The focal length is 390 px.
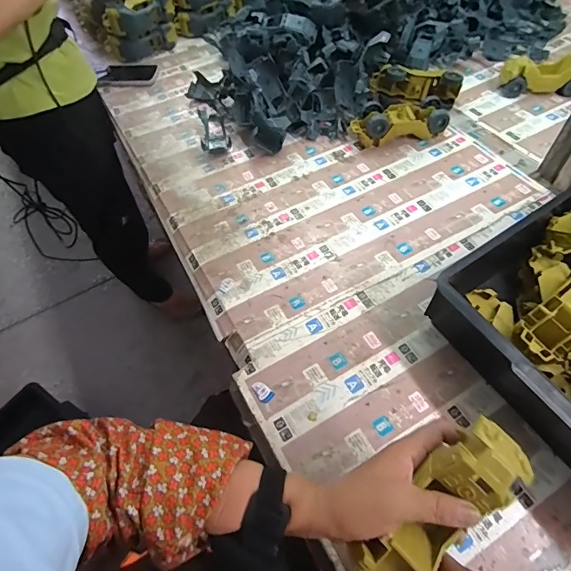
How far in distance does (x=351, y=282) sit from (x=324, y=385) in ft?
0.53

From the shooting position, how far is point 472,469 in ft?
0.99

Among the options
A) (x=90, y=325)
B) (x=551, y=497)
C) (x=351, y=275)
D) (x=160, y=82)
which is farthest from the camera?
(x=90, y=325)

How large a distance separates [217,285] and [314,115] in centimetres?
40.8

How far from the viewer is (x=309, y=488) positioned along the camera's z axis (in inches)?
12.94

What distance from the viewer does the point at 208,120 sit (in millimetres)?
797

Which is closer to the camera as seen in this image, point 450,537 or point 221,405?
point 450,537

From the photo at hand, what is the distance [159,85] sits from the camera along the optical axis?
3.025ft

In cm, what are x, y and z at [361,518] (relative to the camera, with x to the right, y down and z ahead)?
(5.9, 18.2, 30.7)

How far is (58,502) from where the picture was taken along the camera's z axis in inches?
10.91

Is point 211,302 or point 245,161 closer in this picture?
point 211,302

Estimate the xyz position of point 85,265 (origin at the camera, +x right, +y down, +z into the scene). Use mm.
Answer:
(-784, -79, 1539)

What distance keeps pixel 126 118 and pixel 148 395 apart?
2.796 ft

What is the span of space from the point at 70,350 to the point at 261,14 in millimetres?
1151

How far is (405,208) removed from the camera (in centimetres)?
65.3

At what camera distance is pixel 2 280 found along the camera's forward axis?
5.136ft

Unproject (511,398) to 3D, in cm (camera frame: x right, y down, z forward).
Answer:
(25.8, 12.9, 44.8)

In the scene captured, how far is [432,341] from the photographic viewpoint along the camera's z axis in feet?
1.72

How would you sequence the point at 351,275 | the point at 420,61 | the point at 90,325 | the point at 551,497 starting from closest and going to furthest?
the point at 551,497 → the point at 351,275 → the point at 420,61 → the point at 90,325

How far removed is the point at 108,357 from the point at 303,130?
997 mm

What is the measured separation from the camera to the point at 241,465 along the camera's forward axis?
0.34m

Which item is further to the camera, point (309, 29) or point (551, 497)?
point (309, 29)

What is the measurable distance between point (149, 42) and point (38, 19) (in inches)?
13.34
